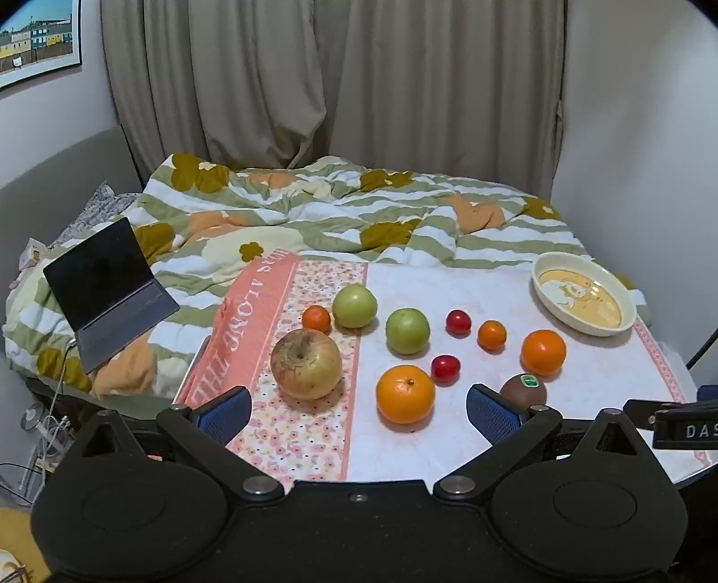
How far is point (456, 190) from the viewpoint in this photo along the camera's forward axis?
1.25 metres

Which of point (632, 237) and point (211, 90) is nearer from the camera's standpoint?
point (632, 237)

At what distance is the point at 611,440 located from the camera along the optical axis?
0.249 ft

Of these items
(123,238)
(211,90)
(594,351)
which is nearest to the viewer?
(594,351)

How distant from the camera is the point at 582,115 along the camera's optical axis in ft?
3.21

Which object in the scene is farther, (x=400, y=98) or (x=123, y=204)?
(x=400, y=98)

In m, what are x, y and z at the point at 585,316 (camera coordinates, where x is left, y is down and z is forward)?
(-0.347, 0.006, 0.430)

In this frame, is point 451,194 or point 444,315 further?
point 451,194

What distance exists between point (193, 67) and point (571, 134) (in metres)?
1.68

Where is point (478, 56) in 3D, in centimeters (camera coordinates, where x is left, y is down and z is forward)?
(-51.9, -112.0, 107.9)

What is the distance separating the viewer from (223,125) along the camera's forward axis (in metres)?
1.24

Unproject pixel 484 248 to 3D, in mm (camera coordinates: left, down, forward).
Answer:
(-376, -194, 948)

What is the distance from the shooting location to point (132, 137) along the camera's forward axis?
1.21m

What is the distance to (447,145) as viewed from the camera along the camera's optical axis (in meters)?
1.40

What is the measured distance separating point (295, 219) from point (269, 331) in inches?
28.76

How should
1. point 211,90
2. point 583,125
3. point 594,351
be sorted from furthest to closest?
point 211,90 → point 583,125 → point 594,351

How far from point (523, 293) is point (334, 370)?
1.096 feet

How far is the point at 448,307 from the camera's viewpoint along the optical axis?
45.2cm

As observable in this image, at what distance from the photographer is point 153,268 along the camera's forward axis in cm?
85.5

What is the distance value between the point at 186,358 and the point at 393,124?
1.31 metres

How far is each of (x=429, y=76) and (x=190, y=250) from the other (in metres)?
1.21

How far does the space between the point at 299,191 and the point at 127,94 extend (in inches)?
44.14

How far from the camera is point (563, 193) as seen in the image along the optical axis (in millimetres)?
1248
